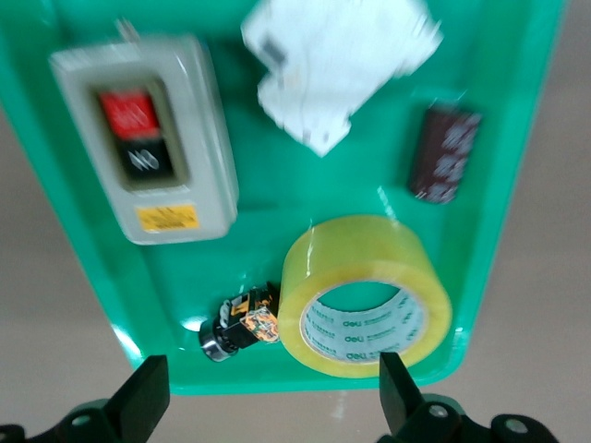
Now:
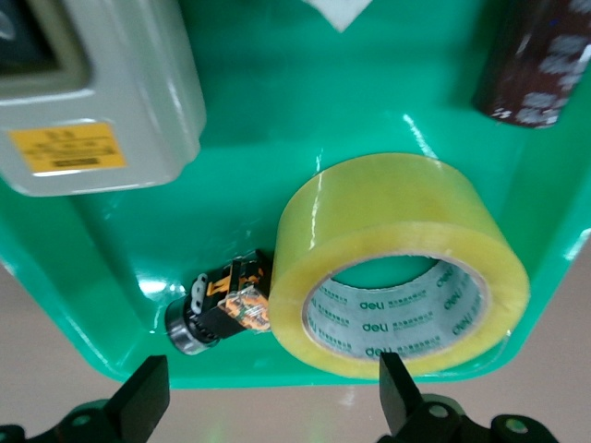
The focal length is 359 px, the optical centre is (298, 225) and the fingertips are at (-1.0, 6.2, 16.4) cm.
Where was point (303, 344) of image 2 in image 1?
[301, 348]
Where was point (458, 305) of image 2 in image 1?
[410, 320]
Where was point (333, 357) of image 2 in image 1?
[323, 359]
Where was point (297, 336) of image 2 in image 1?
[297, 341]
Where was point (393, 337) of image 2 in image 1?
[367, 345]
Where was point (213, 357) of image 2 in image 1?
[231, 368]
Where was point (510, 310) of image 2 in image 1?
[440, 320]
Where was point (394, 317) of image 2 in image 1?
[368, 331]
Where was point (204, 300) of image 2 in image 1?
[229, 318]
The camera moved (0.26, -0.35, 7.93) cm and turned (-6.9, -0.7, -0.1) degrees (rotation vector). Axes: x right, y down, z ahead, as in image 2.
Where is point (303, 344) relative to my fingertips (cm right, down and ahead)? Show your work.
Match in image 1: (301, 348)
Lens distortion: small
Corrected for the turn = (301, 348) rotated by (6.9, 0.7, 0.1) degrees = (305, 301)
Disparity in y = 301 - 344 = -43 px
Pixels from centre = 301 - 225 = 76 px
Depth = (focal length · move down - pixels from centre · move ahead) / disparity = (359 · (-0.35) - 76 · 7.93) / (-43) = (-125.65 - 602.68) / (-43) = -728.33 / (-43) = 16.9 cm
Right of the camera = (x - centre x) · depth / focal length = (303 - 298) · 16.9 / 359 = 0.2 cm
Down from the camera = (y - centre y) · depth / focal length = (344 - 225) · 16.9 / 359 = 5.6 cm
From the fingertips = (right, down, depth) - fingertips = (0.2, 5.6, 16.9) - (-1.0, 6.2, 16.4) = (1.2, -0.6, 0.5) cm
If I closed now, would that point be between the fingertips? maybe
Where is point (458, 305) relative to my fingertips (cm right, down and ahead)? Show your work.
Match in image 1: (410, 320)
Lens distortion: small
Corrected for the turn = (410, 320) rotated by (6.9, 0.7, 0.1) degrees = (412, 275)
Disparity in x = 412 - 458 = -46 px
Pixels from centre = 412 - 298 = 114 px
Depth = (focal length · move right - pixels from centre · move ahead) / disparity = (359 · 0.26 - 114 · 7.93) / (-46) = (93.34 - 904.02) / (-46) = -810.68 / (-46) = 17.6 cm
Right of the camera = (x - centre x) · depth / focal length = (458 - 298) · 17.6 / 359 = 7.8 cm
Down from the camera = (y - centre y) · depth / focal length = (305 - 225) · 17.6 / 359 = 3.9 cm
From the fingertips = (right, down, depth) - fingertips = (7.8, 3.9, 17.6) - (-1.0, 6.2, 16.4) = (8.8, -2.3, 1.2) cm
If I closed now, would that point be between the fingertips? no
